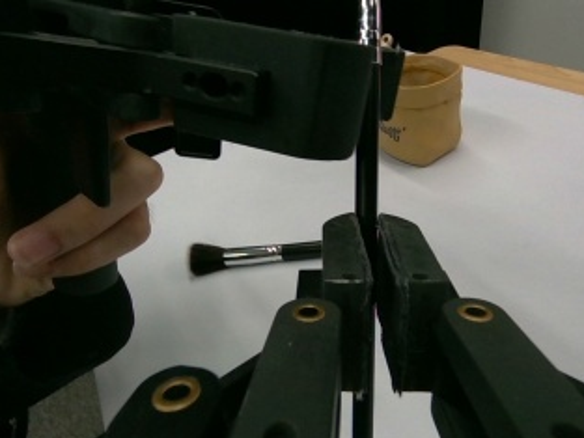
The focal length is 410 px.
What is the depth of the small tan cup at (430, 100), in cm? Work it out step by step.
Physical span ≈ 9.6 cm
Opposite edges: (410, 162), (445, 58)
Span in pixels = √((445 - 410)² + (162 - 58)²) = 110 px
Depth = focal length × physical span / span in pixels = 410 × 9.6 / 110 = 35.8 cm
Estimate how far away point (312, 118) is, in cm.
8.2
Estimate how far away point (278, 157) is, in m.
0.43
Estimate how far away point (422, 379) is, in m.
0.07
